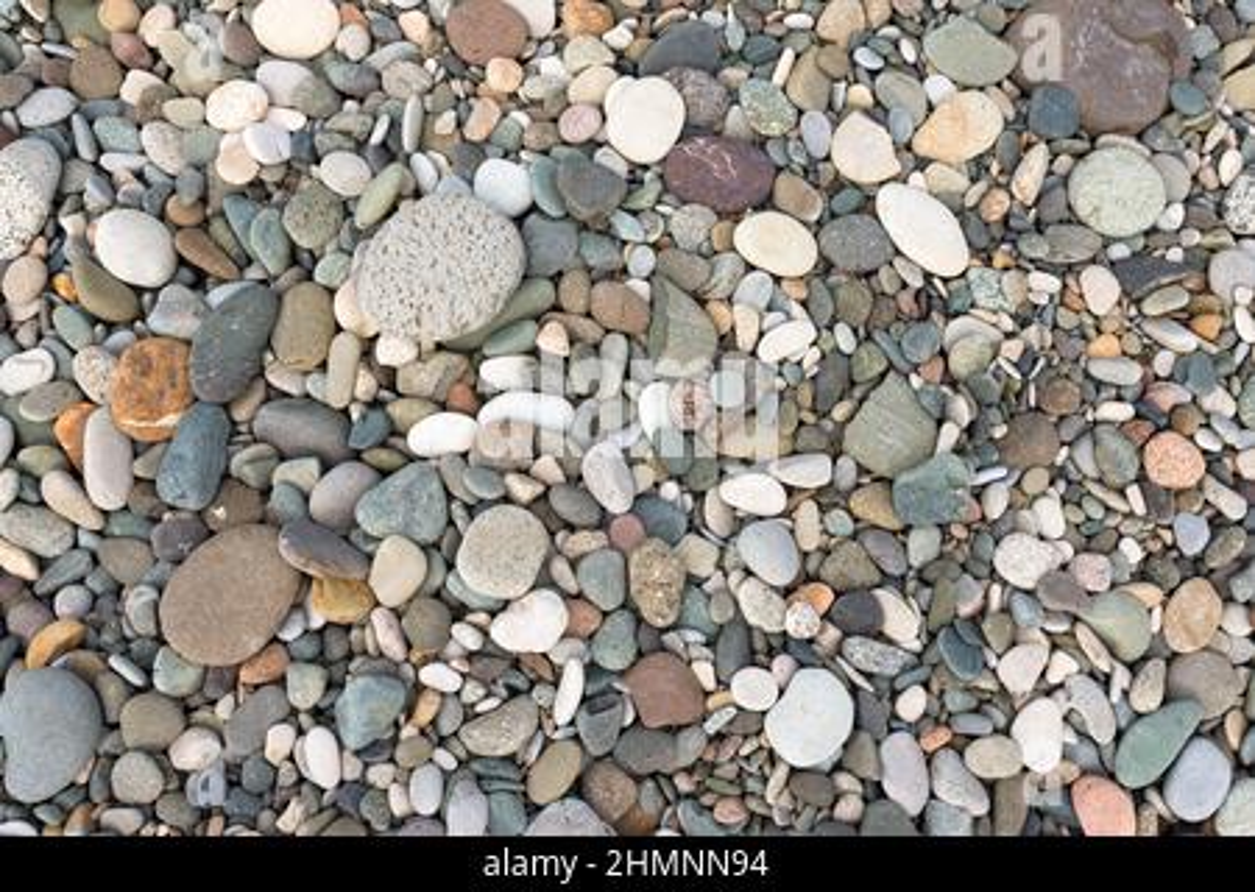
- At what distance from the camera does point (216, 257) appear?
- ~93.7 cm
- What is the distance between the round stone at (439, 268) and the brown pebble at (151, 388), measured point to point?
- ~14.9 cm
- Estimate how far from the lens point (832, 341) is.
- ~92.7 cm
- What's the camera depth reading for the brown pebble at (151, 388)?
- ~91.2 cm
- What distance separates the round stone at (439, 268) from the camera?
- ~90.4 cm
- Measure how far point (171, 636) and point (439, 82) are from each other.
- ~30.7 cm
- How far does the camera sit from point (439, 82)?
- ~96.6 cm
